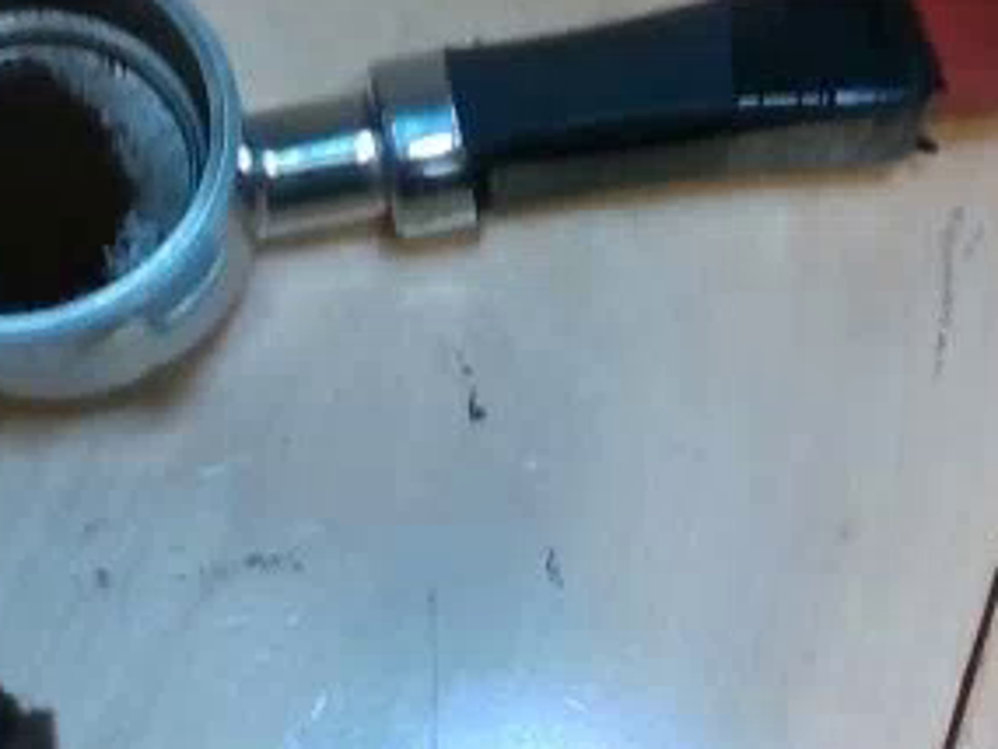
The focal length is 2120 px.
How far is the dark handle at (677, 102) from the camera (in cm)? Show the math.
Real span ≈ 7.0 cm
Edge pixels: (469, 151), (925, 45)
Span in the image = sqrt((925 - 469)^2 + (151 - 45)^2) = 468 px
Distance = focal length * real span / span in the image = 2120 * 7.0 / 468 = 31.7 cm
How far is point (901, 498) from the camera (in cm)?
31.3
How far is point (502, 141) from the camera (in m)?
0.31
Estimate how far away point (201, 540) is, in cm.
30.0
